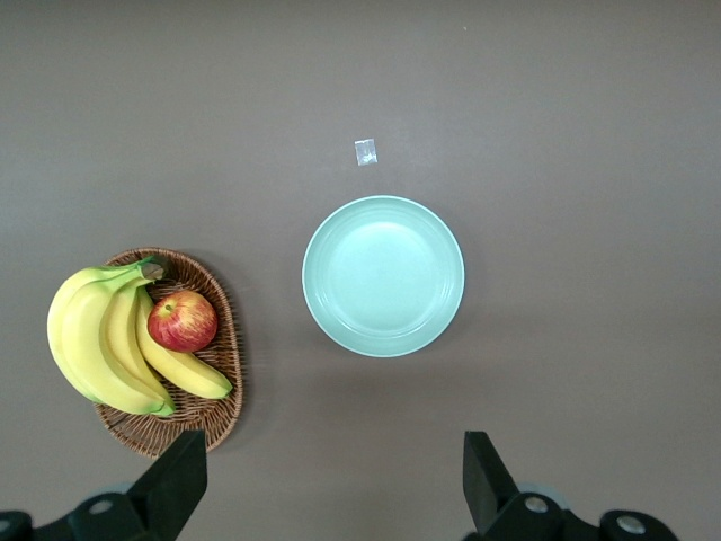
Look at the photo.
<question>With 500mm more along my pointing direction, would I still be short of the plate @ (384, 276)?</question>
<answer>no</answer>
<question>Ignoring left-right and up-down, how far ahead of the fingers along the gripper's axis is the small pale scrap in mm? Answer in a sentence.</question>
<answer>Projected onto the approach axis, the distance from the fingertips to the small pale scrap comes to 394mm.</answer>
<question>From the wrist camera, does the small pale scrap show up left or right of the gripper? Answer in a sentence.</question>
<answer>Measured against the claw, the small pale scrap lies right.</answer>
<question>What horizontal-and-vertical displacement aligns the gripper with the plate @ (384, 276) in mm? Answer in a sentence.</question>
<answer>Depth aside, aligning with the plate @ (384, 276) needs a move of 36mm right and 27mm up.</answer>
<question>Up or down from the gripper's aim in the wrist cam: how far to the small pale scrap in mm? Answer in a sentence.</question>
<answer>Seen from the wrist camera, the small pale scrap sits off the gripper axis vertically, at 175mm up.</answer>
